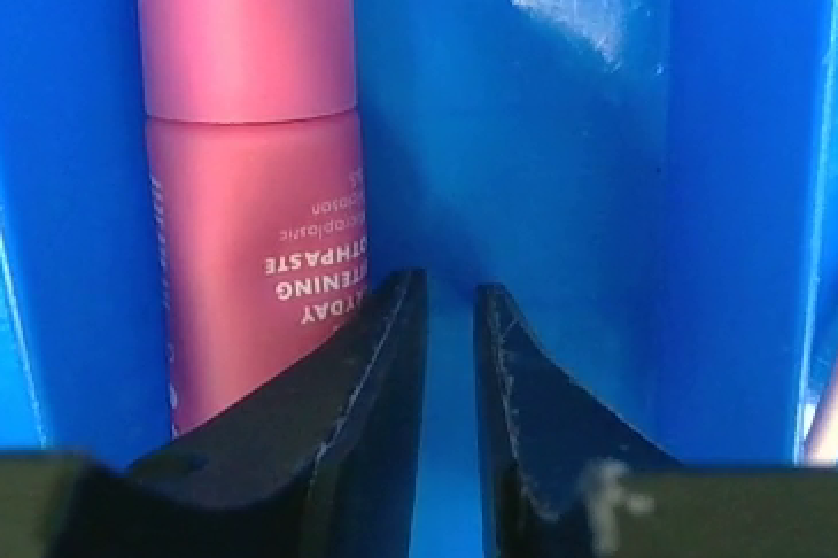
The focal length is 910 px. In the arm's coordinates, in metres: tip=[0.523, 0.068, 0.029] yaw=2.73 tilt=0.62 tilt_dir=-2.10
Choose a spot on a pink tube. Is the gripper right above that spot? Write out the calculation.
Pink tube: pixel (244, 24)
Where the gripper would land: (445, 283)
Error right in the picture ≈ -0.026 m
Error up in the picture ≈ 0.047 m
Picture right, in the arm's axes = (cos(yaw), sin(yaw)) = (cos(2.73), sin(2.73)) = (-0.916, 0.400)
Picture up, in the arm's axes = (-sin(yaw), cos(yaw)) = (-0.400, -0.916)
Move = error right × picture right + error up × picture up = -0.026 × (-0.916, 0.400) + 0.047 × (-0.400, -0.916) = (0.005, -0.053) m
Target = tip + move = (0.523, 0.068) + (0.005, -0.053) = (0.528, 0.015) m
Distance to move = √(0.005² + (-0.053)²) = 0.053 m
Lined up (within 0.02 m)? 0.053 ≥ 0.02, so no
